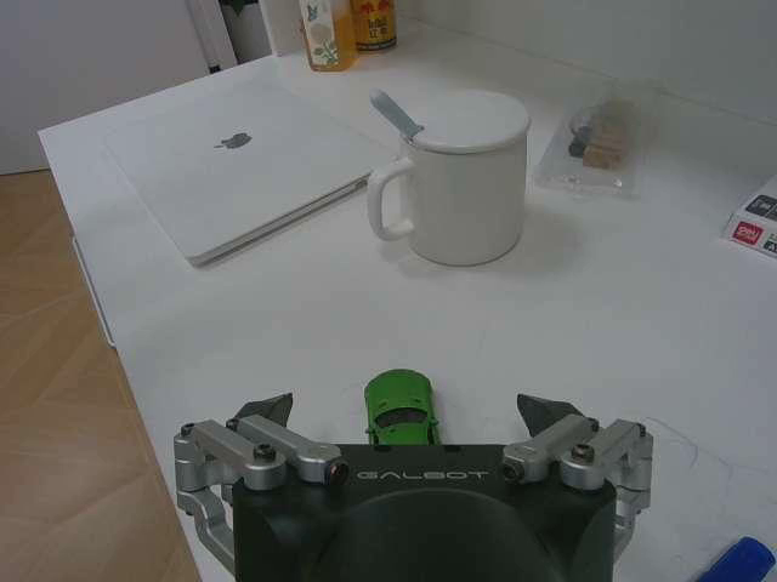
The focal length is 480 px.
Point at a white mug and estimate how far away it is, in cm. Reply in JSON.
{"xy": [463, 166], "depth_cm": 29.6}
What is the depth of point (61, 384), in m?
1.296
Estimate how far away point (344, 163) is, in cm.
45.4
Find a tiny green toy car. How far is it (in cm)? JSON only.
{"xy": [401, 412], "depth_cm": 25.1}
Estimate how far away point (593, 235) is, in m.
0.362
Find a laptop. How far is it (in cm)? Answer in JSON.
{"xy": [231, 166], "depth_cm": 47.2}
